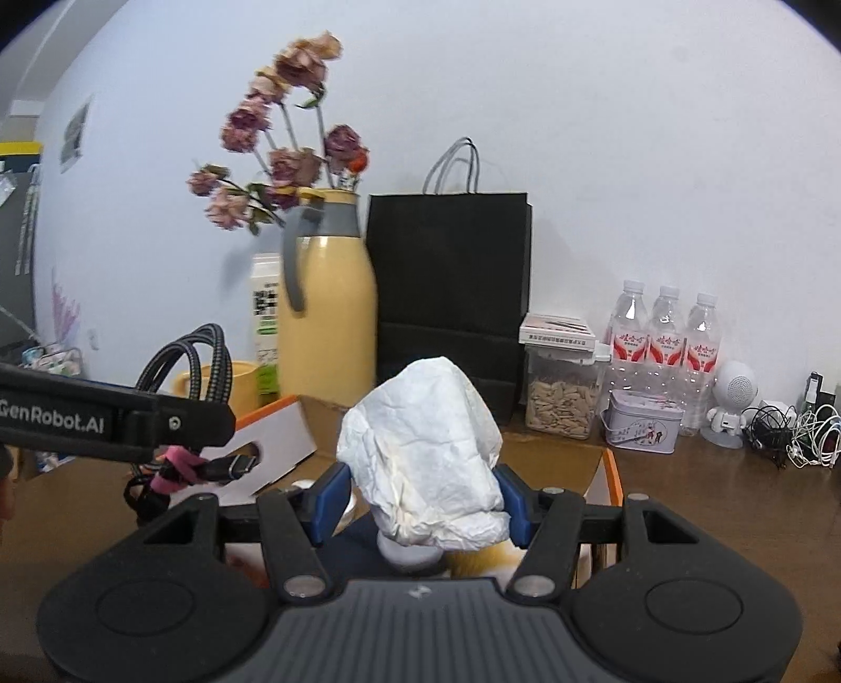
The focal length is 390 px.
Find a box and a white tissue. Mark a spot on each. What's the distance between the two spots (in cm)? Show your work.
Box: at (640, 421), depth ≈ 46.5 cm
White tissue: at (421, 442), depth ≈ 12.8 cm
Gap in the image plane ≈ 29.7 cm
Depth gap = 46.5 - 12.8 = 33.7 cm
Total distance = sqrt(gap in the image plane^2 + depth gap^2) = sqrt(29.7^2 + 33.7^2) = 44.9 cm
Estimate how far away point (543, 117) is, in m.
0.521
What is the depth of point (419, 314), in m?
0.576
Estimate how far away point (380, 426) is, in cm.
13.9
